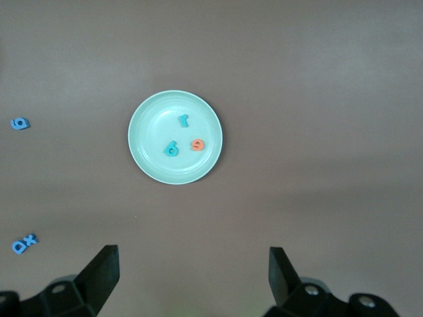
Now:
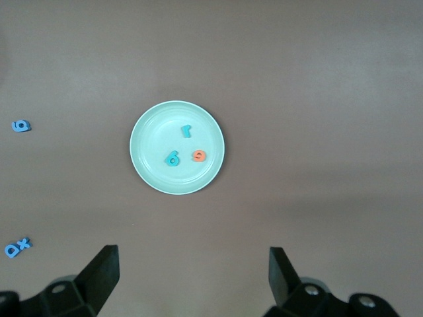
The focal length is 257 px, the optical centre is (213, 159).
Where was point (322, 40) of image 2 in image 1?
[317, 22]
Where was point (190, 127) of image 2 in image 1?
[187, 116]
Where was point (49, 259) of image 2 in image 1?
[55, 254]
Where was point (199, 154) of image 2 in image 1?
[197, 143]
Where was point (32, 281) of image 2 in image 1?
[40, 276]
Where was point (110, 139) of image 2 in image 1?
[108, 132]
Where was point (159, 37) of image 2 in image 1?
[152, 27]
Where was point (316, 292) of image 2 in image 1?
on the gripper
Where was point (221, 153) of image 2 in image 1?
[219, 141]
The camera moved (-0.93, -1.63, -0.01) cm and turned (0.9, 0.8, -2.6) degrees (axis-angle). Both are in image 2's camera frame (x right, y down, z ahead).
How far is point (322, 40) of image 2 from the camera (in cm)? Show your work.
Same point in image 1: (317, 22)
Lens distortion: small
Corrected for the turn = (317, 22) rotated by (-0.9, -0.8, 2.6) degrees = (318, 33)
Disparity in y = 33 - 40 = -7 px, too small to triangulate
Estimated depth: about 51.8 cm
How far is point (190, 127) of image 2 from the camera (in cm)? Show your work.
Same point in image 1: (187, 116)
Lens distortion: small
Corrected for the turn = (187, 116) rotated by (-0.9, -0.8, 2.6) degrees = (185, 119)
Disparity in y = 119 - 127 = -8 px, too small to triangulate
Estimated depth: about 54.6 cm
